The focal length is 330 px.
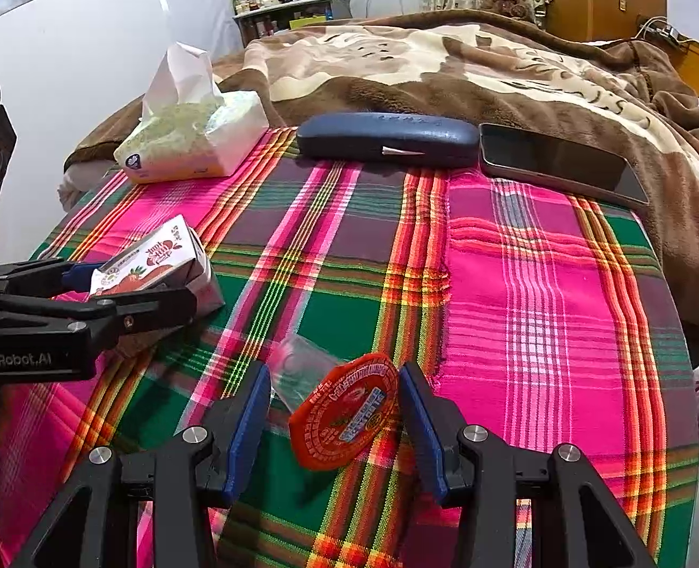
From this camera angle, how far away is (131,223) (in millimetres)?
239

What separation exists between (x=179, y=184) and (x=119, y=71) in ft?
4.784

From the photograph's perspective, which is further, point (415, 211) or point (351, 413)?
point (415, 211)

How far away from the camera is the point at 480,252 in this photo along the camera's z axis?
0.564 ft

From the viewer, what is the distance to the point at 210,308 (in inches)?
6.46

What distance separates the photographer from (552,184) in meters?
0.205

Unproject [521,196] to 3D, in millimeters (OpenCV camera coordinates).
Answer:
(118, -60, 200)

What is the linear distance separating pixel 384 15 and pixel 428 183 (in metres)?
2.433

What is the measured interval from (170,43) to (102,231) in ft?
5.695

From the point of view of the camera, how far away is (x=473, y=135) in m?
0.216

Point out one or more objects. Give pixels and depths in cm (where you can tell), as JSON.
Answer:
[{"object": "phone", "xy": [558, 162], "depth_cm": 21.4}, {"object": "dark blue glasses case", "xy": [386, 140]}, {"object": "red-orange foil lid", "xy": [343, 411], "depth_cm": 9.9}, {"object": "brown blanket", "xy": [445, 68], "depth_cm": 58.5}, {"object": "plaid cloth", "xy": [525, 277], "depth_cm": 15.8}, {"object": "clear jelly cup", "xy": [300, 363]}]

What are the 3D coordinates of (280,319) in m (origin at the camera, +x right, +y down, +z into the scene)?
(-0.034, 0.018, 0.160)

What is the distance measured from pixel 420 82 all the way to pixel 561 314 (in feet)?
1.303

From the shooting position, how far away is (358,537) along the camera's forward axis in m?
0.092

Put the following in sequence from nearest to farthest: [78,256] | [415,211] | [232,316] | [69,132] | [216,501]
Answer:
[216,501] < [232,316] < [415,211] < [78,256] < [69,132]

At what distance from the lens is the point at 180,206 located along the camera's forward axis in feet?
0.789

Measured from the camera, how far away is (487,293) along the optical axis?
0.154m

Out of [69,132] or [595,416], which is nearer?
[595,416]
